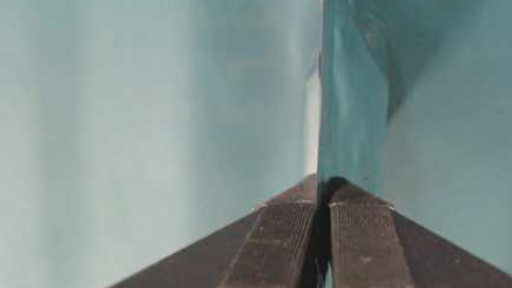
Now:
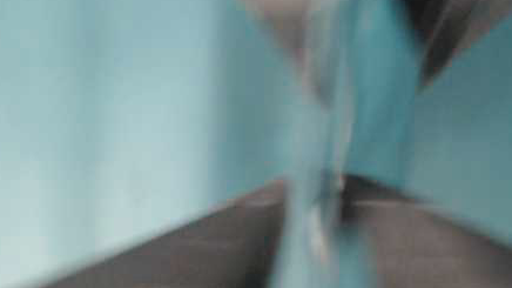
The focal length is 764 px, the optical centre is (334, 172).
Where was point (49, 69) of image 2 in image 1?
out of view
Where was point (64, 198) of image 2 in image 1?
out of view
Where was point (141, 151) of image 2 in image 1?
out of view
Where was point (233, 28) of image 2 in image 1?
out of view
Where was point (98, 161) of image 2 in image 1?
out of view
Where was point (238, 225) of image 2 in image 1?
on the gripper
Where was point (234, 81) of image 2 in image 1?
out of view
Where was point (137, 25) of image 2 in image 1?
out of view
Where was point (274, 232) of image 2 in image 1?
on the gripper
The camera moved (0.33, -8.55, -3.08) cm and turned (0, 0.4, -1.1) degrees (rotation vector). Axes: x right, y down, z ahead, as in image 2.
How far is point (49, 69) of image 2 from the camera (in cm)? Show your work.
Match in image 1: out of view, so can't triangulate
Estimated depth ≈ 29.5 cm
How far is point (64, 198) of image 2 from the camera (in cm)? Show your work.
Match in image 1: out of view, so can't triangulate
Estimated depth ≈ 31.7 cm
